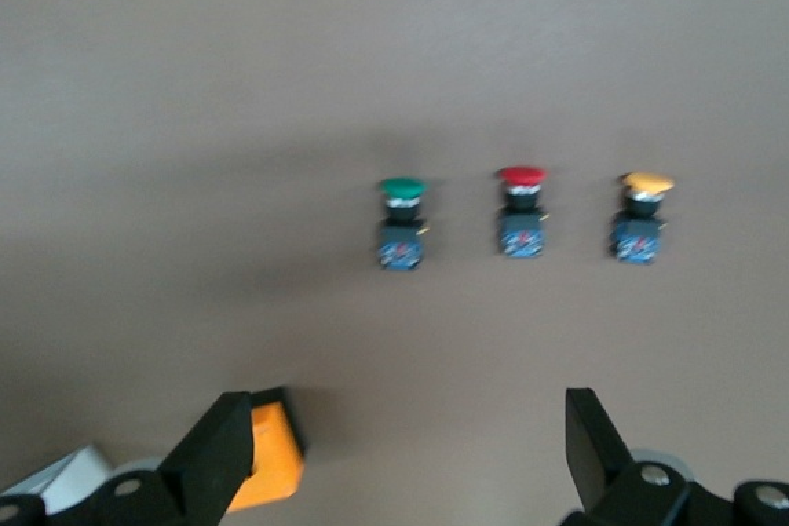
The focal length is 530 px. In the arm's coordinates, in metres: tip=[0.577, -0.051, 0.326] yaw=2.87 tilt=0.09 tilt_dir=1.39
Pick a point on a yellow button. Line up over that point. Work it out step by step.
Yellow button: at (643, 216)
Where the gripper would land: (424, 193)
Error right in the picture ≈ 0.199 m
Error up in the picture ≈ -0.022 m
Picture right, in the arm's axes = (cos(yaw), sin(yaw)) = (cos(2.87), sin(2.87)) = (-0.963, 0.268)
Picture up, in the arm's axes = (-sin(yaw), cos(yaw)) = (-0.268, -0.963)
Move = error right · picture right + error up · picture up = 0.199 · (-0.963, 0.268) + (-0.022) · (-0.268, -0.963) = (-0.186, 0.075) m
Goal = tip + move = (0.577, -0.051) + (-0.186, 0.075) = (0.391, 0.024) m
Distance to move = √((-0.186)² + 0.075²) = 0.201 m
Already lined up (within 0.02 m)? 0.201 ≥ 0.02, so no
